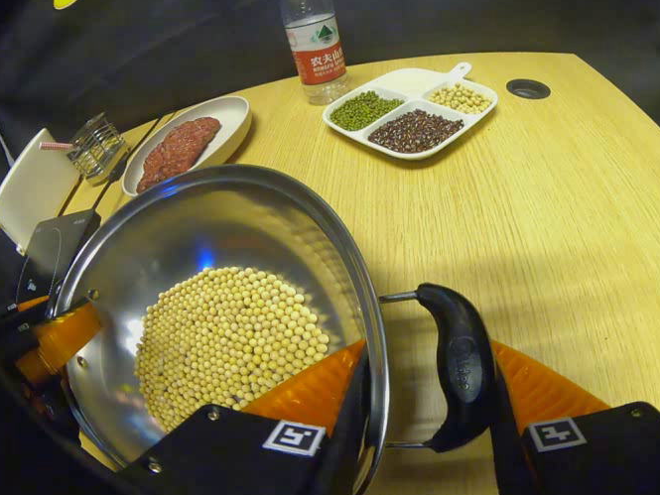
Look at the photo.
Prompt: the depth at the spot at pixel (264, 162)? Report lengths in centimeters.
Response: 33.4 cm

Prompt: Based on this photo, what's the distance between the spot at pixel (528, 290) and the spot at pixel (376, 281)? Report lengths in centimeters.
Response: 9.9 cm

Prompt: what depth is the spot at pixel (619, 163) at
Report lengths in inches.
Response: 7.2 in

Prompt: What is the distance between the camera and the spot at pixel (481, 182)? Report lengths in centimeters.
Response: 22.4 cm

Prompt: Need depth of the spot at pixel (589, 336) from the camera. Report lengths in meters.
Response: 0.133 m

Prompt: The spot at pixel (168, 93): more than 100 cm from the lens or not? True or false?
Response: false

